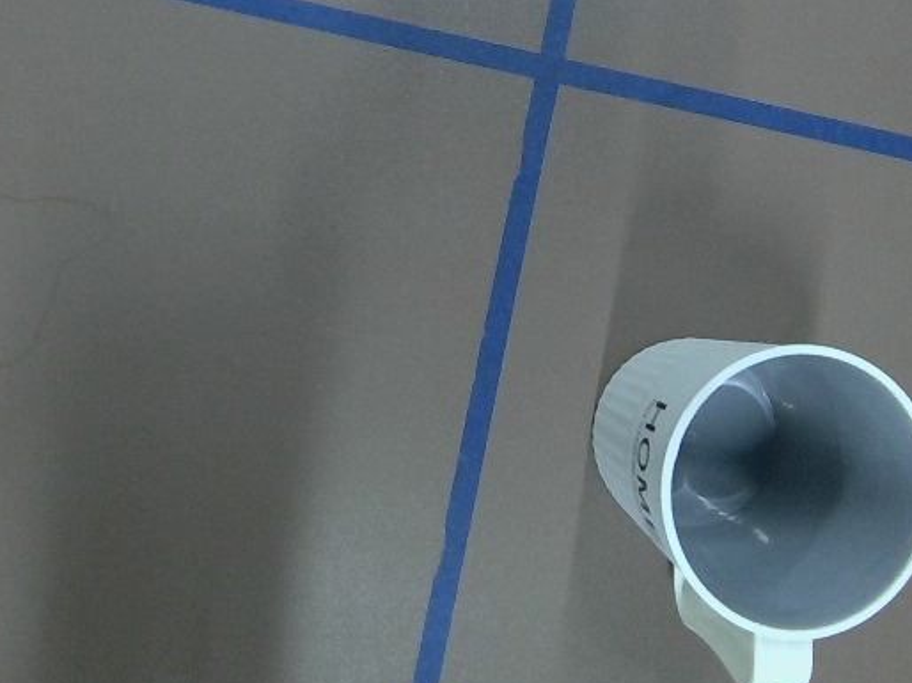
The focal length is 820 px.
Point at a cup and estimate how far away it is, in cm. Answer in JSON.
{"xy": [770, 515], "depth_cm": 30.4}
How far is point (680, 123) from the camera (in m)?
0.323
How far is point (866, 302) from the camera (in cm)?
32.8
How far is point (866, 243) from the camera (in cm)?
32.8
